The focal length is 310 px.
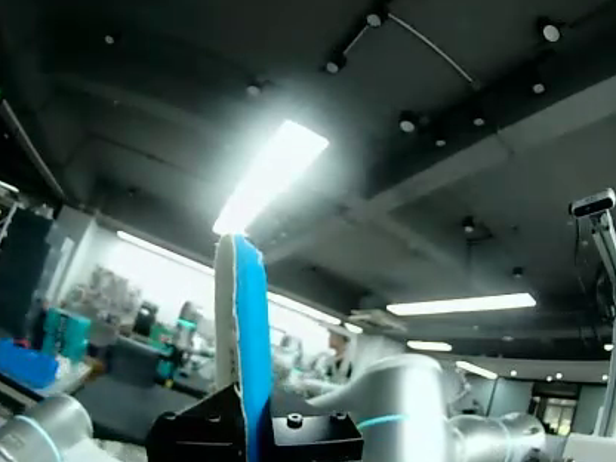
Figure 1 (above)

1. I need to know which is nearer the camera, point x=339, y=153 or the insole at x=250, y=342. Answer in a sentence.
Point x=339, y=153 and the insole at x=250, y=342 differ in depth, and the closer of them is the insole at x=250, y=342.
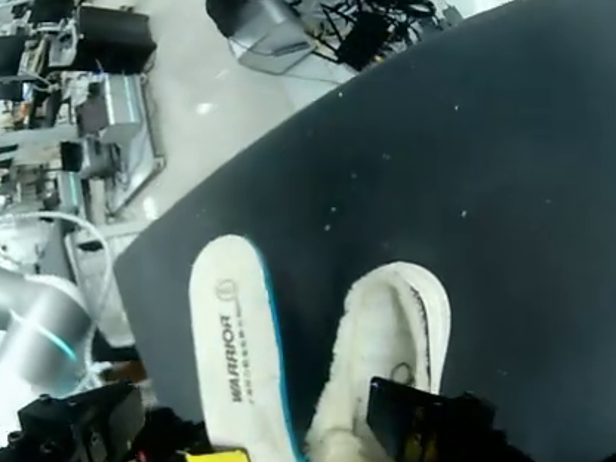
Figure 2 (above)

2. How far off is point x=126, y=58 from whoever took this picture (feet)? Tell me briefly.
The camera sees point x=126, y=58 at a depth of 5.1 feet.
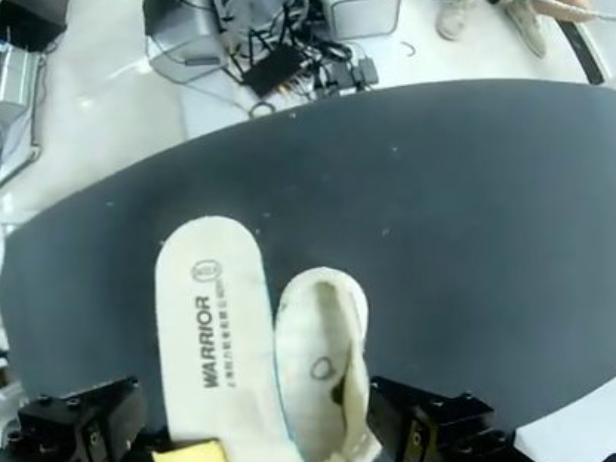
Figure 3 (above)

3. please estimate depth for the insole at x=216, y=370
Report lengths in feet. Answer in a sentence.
The distance between the lens and the insole at x=216, y=370 is 0.5 feet.
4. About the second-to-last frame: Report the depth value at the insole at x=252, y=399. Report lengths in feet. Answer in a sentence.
Relative to the camera, the insole at x=252, y=399 sits at a depth of 0.5 feet.
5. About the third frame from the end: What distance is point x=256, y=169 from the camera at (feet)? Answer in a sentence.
From where the picture was taken, point x=256, y=169 is about 7.9 feet away.
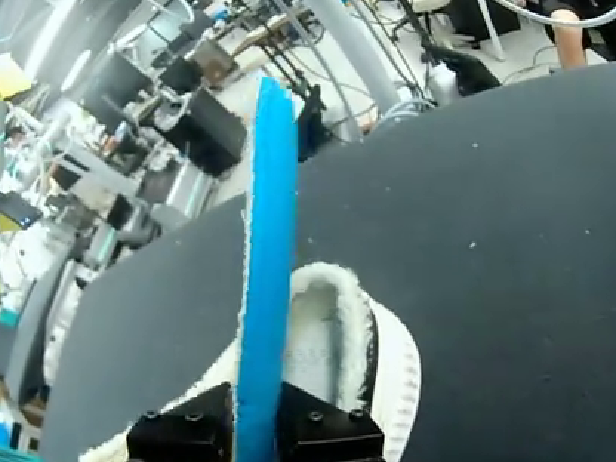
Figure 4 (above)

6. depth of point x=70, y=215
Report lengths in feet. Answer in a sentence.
In this image, the depth of point x=70, y=215 is roughly 9.8 feet.
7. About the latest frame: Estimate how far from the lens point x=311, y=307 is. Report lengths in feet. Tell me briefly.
The camera sees point x=311, y=307 at a depth of 0.5 feet.
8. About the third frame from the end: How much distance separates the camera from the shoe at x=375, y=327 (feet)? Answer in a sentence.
Along the camera's viewing axis, the shoe at x=375, y=327 is 0.8 feet out.
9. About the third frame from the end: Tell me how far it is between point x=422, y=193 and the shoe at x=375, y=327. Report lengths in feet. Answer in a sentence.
In the real scene, point x=422, y=193 and the shoe at x=375, y=327 are separated by 0.4 feet, point to point.
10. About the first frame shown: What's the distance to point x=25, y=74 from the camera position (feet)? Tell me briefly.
The depth of point x=25, y=74 is 6.4 feet.
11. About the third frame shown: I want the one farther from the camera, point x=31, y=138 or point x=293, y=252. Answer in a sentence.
In terms of distance to the camera, between point x=31, y=138 and point x=293, y=252 the larger belongs to point x=31, y=138.
